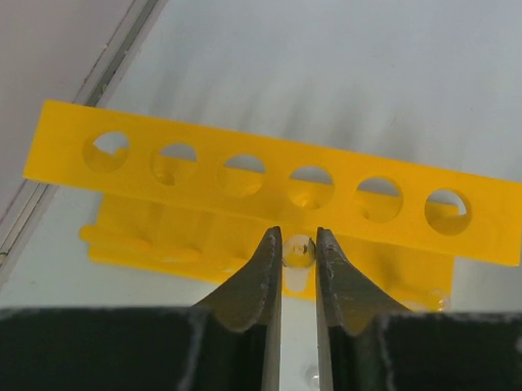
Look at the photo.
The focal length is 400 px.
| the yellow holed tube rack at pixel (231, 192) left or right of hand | left |
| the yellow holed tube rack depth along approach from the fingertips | 34 mm |
